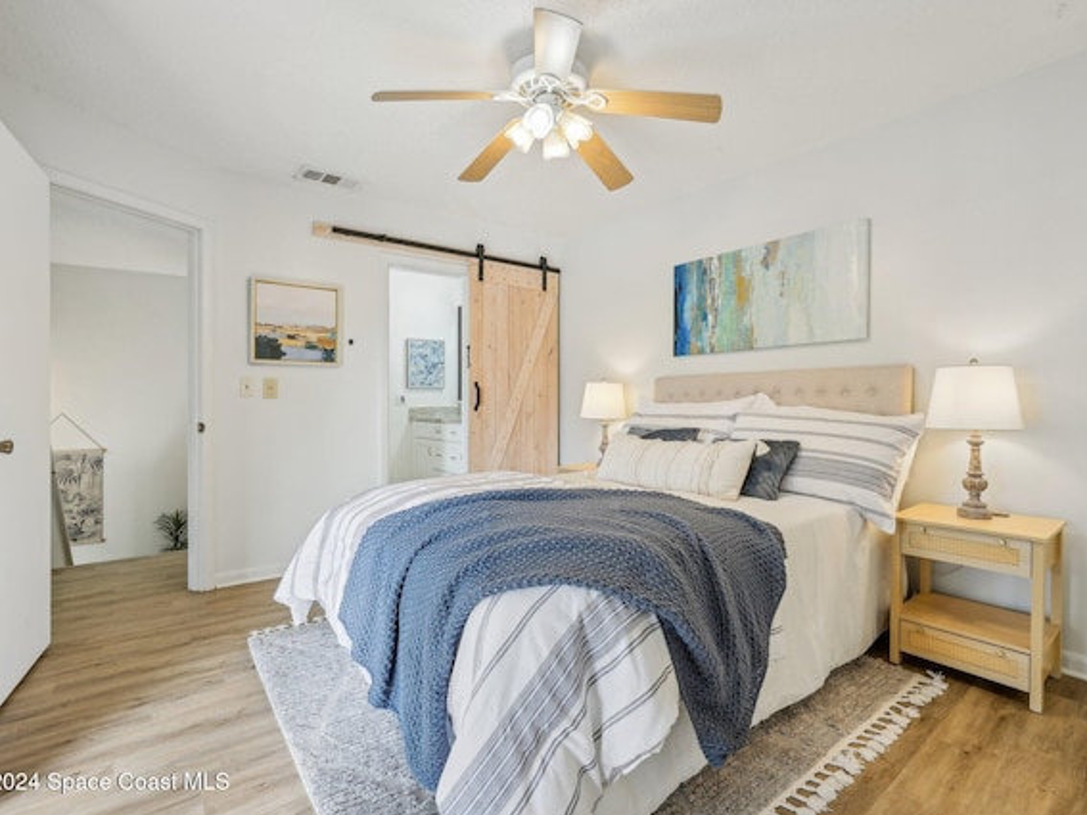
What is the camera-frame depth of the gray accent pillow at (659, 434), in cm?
297.1
